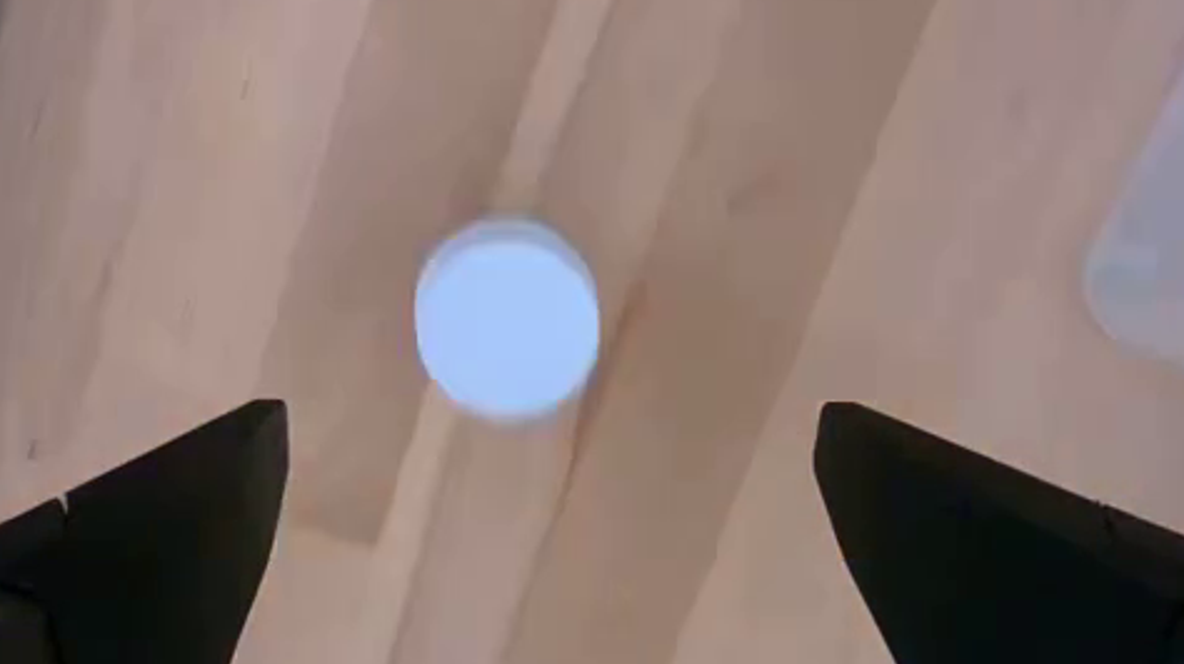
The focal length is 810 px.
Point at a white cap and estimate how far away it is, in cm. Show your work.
Pixel: (508, 300)
Endpoints: (415, 320), (598, 320)
Size in pixels = 598 − 415 = 183 px
True size ≈ 3.6 cm
Distance = focal length × true size / size in pixels = 810 × 3.6 / 183 = 15.9 cm
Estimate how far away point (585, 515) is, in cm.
23.4
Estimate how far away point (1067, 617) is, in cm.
6.3
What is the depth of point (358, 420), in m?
0.233
